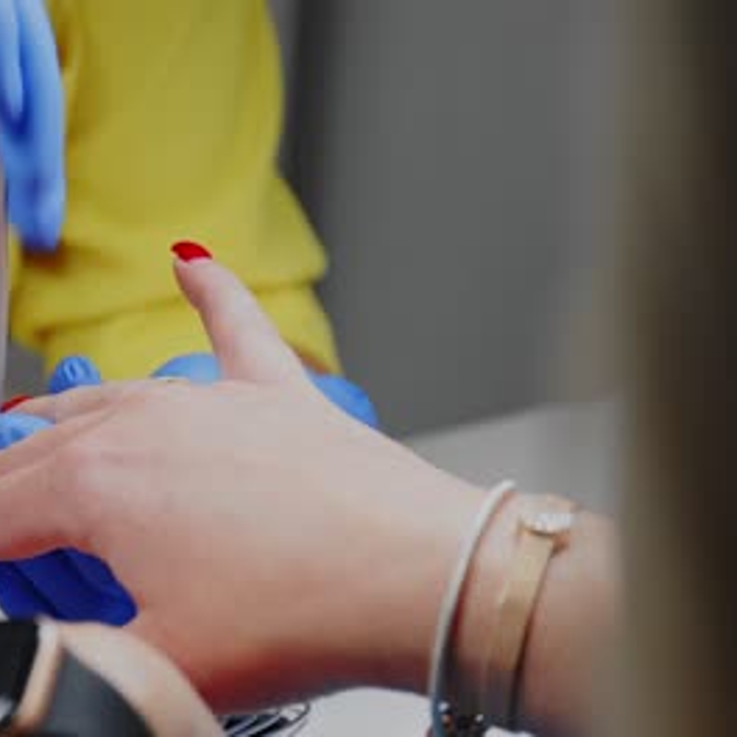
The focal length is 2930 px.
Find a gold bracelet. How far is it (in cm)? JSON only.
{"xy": [523, 601], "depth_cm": 76.3}
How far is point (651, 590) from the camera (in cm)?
55.1
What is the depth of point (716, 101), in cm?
53.4
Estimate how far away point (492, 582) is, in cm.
77.2
